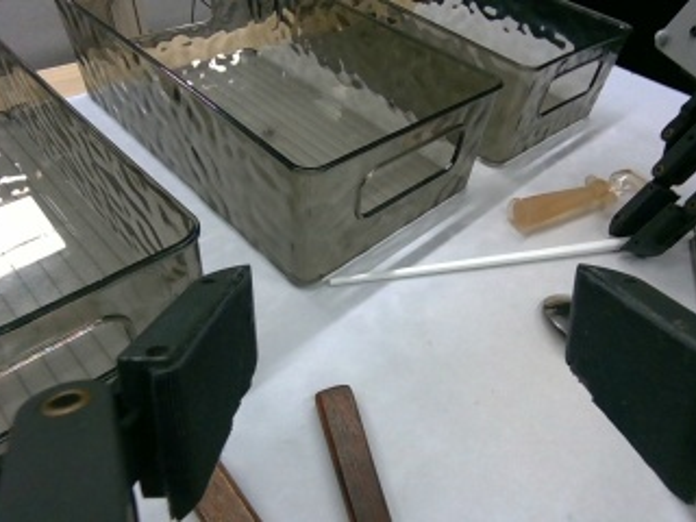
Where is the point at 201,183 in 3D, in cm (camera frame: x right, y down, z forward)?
(-8.5, -4.5, 27.8)

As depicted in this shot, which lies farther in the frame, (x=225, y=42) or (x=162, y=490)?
(x=225, y=42)

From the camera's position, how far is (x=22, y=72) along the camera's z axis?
241 millimetres

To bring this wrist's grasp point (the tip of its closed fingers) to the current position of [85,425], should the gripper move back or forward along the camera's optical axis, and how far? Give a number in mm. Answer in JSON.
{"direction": "back", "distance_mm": 51}

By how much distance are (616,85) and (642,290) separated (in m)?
0.475

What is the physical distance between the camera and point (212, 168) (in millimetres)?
257

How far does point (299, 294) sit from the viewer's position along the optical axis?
246 mm

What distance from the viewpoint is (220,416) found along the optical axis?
0.080 m

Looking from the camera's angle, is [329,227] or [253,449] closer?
[253,449]

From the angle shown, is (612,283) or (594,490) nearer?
(612,283)

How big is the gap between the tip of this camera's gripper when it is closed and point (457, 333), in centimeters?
13.4

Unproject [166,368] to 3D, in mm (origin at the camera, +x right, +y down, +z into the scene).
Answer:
(-24, 14, 65)

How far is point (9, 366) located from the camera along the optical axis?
14.0cm

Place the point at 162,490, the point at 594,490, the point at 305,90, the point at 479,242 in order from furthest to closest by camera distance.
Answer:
the point at 305,90 → the point at 479,242 → the point at 594,490 → the point at 162,490

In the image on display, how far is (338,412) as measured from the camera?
19.3cm

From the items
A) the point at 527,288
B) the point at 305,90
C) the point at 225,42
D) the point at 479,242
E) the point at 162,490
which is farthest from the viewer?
the point at 225,42

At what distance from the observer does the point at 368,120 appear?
366 millimetres

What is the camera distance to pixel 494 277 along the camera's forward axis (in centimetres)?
26.6

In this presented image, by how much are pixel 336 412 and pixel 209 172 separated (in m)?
0.147

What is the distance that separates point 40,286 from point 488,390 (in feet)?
0.723

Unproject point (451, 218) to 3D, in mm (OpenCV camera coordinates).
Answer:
(67, -27, 299)

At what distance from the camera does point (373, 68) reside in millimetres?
339

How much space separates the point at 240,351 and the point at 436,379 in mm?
147

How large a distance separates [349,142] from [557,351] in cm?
20.2

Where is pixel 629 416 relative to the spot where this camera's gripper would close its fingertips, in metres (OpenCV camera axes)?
(0.032, 0.020, -0.033)

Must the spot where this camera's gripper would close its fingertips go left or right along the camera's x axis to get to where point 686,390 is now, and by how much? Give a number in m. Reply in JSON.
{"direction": "right", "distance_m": 0.033}

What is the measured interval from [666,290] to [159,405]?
297 mm
